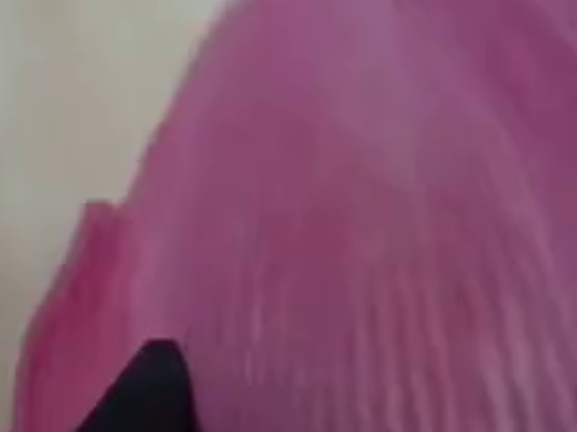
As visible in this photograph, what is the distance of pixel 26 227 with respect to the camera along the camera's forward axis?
6.92 inches

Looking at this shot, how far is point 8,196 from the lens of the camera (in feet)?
0.591

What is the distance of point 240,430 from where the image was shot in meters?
0.081

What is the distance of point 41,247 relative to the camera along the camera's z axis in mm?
173

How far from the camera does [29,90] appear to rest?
20.6 cm

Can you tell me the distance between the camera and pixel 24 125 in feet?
0.645

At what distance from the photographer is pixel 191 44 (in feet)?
0.776
